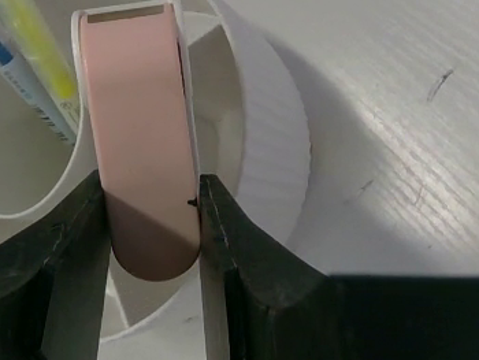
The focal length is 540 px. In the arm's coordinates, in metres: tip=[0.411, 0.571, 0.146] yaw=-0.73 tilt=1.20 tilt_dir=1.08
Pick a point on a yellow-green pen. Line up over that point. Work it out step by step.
Yellow-green pen: pixel (14, 4)
Going straight down, the gripper lands at: (294, 215)
Offset right in the image ≈ -0.036 m
Offset up in the image ≈ 0.054 m
Image right, in the arm's axes = (cos(yaw), sin(yaw)) = (cos(-0.73), sin(-0.73)) = (0.745, -0.667)
Image up, in the arm's axes = (-sin(yaw), cos(yaw)) = (0.667, 0.745)
Move = offset right × image right + offset up × image up = -0.036 × (0.745, -0.667) + 0.054 × (0.667, 0.745) = (0.009, 0.064) m
Goal = tip + move = (0.411, 0.571) + (0.009, 0.064) = (0.420, 0.635) m
Distance to move = √(0.009² + 0.064²) = 0.065 m
Lined up before moving (within 0.02 m)? 0.065 ≥ 0.02, so no
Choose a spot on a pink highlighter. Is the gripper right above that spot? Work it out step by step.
Pink highlighter: pixel (132, 48)
Going straight down, the gripper lands at: (294, 215)
Offset right in the image ≈ 0.015 m (measured in the arm's xy plane; from this camera angle, the point appears left of the landing spot)
Offset up in the image ≈ 0.025 m
Image right, in the arm's axes = (cos(yaw), sin(yaw)) = (cos(-0.73), sin(-0.73)) = (0.745, -0.667)
Image up, in the arm's axes = (-sin(yaw), cos(yaw)) = (0.667, 0.745)
Move = offset right × image right + offset up × image up = 0.015 × (0.745, -0.667) + 0.025 × (0.667, 0.745) = (0.028, 0.009) m
Goal = tip + move = (0.411, 0.571) + (0.028, 0.009) = (0.439, 0.580) m
Distance to move = √(0.028² + 0.009²) = 0.029 m
Lined up (within 0.02 m)? 0.029 ≥ 0.02, so no
